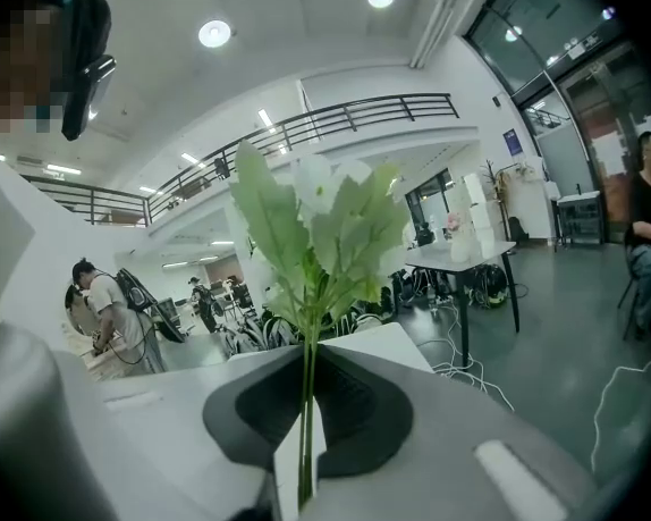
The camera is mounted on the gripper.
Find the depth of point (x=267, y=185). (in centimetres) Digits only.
8.6
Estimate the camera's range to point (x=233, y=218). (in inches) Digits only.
109.1
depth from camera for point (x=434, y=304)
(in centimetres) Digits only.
173.2
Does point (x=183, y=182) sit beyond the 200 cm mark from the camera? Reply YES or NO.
YES
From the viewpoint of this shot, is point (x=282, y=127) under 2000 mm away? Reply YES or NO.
NO
